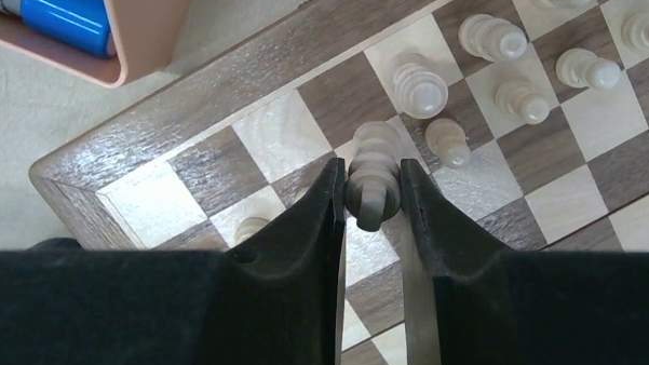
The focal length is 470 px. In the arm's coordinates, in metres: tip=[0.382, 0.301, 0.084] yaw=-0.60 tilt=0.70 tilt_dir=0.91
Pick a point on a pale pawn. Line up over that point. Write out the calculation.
Pale pawn: pixel (584, 69)
Spot straight below the gripper: (374, 167)
Error right in the image ≈ 0.079 m
Error up in the image ≈ 0.028 m
Image right, in the arm's axes = (cos(yaw), sin(yaw)) = (cos(-0.60), sin(-0.60)) = (0.825, -0.565)
Image up, in the arm's axes = (-sin(yaw), cos(yaw)) = (0.565, 0.825)
Move = error right · image right + error up · image up = 0.079 · (0.825, -0.565) + 0.028 · (0.565, 0.825) = (0.081, -0.022) m
Goal = tip + move = (0.382, 0.301) + (0.081, -0.022) = (0.463, 0.279) m
Distance to move = √(0.081² + (-0.022)²) = 0.084 m
Already lined up (within 0.02 m)? 0.084 ≥ 0.02, so no
